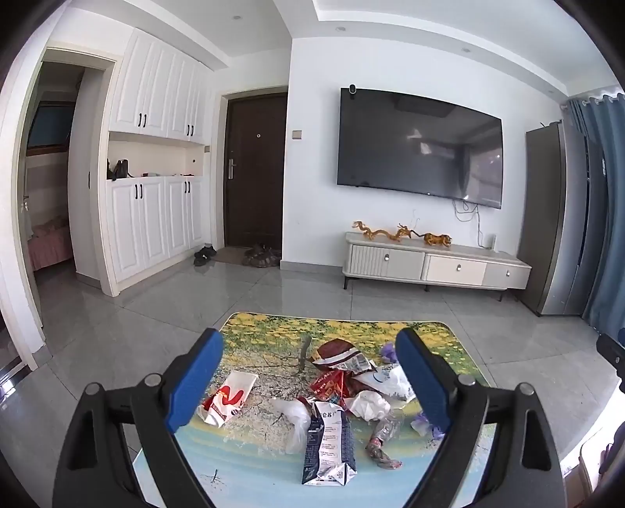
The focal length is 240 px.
camera-to-point at (265,157) distance (metres) ... 2.6
camera-to-point at (267,78) distance (metres) ... 2.1
distance from camera to the point at (360,186) (metres) ... 1.9
